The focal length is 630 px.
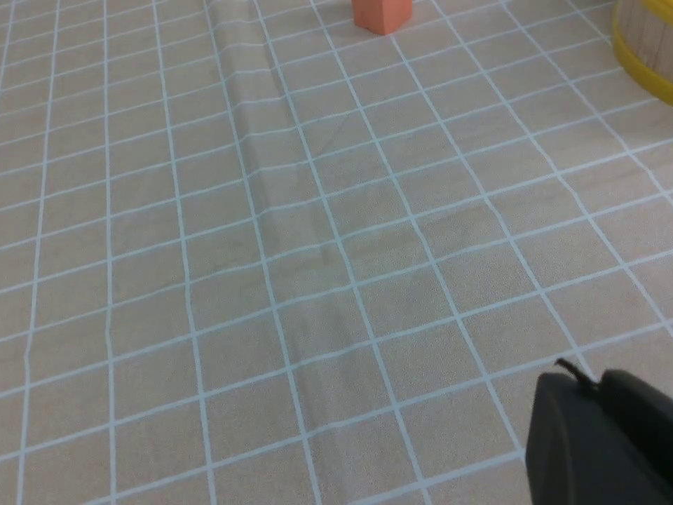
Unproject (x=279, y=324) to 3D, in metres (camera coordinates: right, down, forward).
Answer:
(-0.032, 0.041, 0.356)

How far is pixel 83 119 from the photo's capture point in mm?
515

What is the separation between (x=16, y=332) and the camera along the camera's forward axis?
0.383 m

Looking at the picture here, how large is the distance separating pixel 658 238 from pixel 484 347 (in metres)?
0.120

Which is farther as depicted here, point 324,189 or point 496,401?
point 324,189

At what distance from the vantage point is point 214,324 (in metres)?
0.363

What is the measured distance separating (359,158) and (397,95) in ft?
0.232

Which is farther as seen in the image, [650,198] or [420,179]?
[420,179]

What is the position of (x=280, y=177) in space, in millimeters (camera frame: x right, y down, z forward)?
(-38, -51, 432)

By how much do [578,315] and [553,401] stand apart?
0.797 feet

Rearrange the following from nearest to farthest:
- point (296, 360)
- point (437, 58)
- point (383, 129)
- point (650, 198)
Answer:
point (296, 360) → point (650, 198) → point (383, 129) → point (437, 58)

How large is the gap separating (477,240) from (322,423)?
0.461 feet

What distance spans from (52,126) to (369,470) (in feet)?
1.269

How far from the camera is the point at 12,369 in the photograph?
14.39 inches

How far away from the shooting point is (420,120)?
448 mm

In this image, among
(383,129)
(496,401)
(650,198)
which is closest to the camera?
(496,401)

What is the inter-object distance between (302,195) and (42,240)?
7.08 inches

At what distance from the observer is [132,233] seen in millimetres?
421

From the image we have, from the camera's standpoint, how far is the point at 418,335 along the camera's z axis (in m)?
0.337

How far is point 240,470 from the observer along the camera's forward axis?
305 millimetres

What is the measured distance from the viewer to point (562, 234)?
14.32 inches

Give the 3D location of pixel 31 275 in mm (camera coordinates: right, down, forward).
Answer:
(-197, 15, 412)

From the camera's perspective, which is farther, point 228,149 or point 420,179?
point 228,149
